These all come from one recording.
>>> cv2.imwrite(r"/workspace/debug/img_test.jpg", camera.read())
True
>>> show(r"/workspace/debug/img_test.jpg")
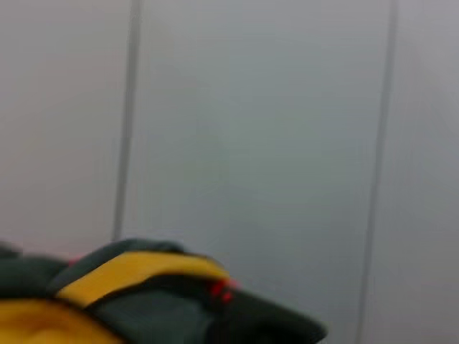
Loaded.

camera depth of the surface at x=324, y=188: 57.3 cm.
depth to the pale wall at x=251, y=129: 50.7 cm.
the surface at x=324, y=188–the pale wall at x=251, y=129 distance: 13.8 cm.
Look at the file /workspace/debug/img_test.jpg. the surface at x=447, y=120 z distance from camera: 71.6 cm.
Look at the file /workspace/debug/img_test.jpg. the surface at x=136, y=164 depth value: 43.7 cm.
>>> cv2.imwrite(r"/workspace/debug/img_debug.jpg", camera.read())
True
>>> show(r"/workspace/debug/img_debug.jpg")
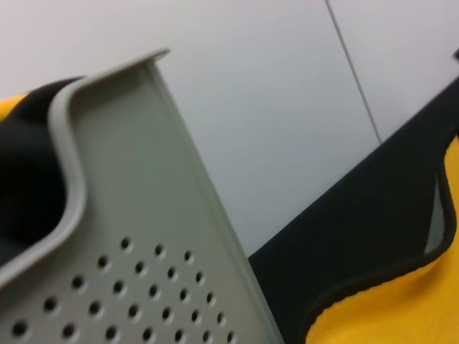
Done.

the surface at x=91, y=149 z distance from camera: 13.2 cm.
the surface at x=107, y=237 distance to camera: 13.3 cm.
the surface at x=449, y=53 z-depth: 51.7 cm.
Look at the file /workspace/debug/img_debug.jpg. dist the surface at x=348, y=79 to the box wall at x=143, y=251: 37.6 cm.
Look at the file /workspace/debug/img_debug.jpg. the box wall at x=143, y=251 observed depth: 14.5 cm.
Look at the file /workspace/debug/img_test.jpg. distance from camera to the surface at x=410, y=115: 65.7 cm.
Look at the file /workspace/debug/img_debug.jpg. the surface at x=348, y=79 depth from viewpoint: 46.3 cm.
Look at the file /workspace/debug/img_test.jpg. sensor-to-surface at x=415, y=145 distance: 66.9 cm.
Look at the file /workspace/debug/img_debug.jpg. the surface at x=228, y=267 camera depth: 18.5 cm.
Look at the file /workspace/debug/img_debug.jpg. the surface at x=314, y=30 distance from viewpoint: 44.1 cm.
